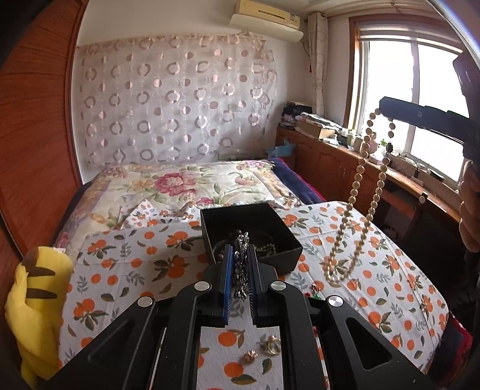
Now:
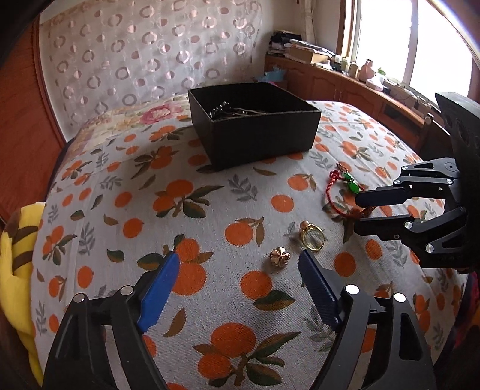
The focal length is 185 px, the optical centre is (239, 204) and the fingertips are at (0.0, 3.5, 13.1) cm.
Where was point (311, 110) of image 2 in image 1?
[294, 249]
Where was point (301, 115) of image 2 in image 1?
[284, 255]
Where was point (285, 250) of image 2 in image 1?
[255, 352]
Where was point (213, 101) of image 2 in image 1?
[219, 227]
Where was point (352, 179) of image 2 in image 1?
[320, 299]
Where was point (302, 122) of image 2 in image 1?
[285, 259]
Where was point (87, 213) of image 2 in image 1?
[116, 299]
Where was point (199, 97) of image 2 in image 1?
[208, 220]
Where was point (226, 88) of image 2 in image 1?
[231, 210]
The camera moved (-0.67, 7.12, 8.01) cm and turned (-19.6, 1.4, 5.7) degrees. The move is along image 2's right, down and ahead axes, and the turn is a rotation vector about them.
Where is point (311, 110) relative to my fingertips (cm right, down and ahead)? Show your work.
Same point in image 1: (294, 249)
Lens distortion: too large to triangulate
Depth ~ 17.1 cm
Right of the camera ~ 7.8 cm
Down from the camera ~ -10.1 cm
Offset = (right, down, depth) - fingertips = (7.8, -10.1, 17.1) - (0.0, 3.5, 13.1) = (7.8, -13.6, 4.0) cm
Between the fingers? no
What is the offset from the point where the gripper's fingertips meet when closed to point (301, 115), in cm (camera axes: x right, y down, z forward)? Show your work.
Same point in image 1: (284, 255)
Lens distortion: too large to triangulate
Depth ~ 17.0 cm
Right of the camera ~ 6.5 cm
Down from the camera ~ -9.3 cm
Offset = (right, down, depth) - fingertips = (6.5, -9.3, 17.0) - (0.0, 3.5, 13.1) = (6.5, -12.8, 3.9) cm
Between the fingers? no
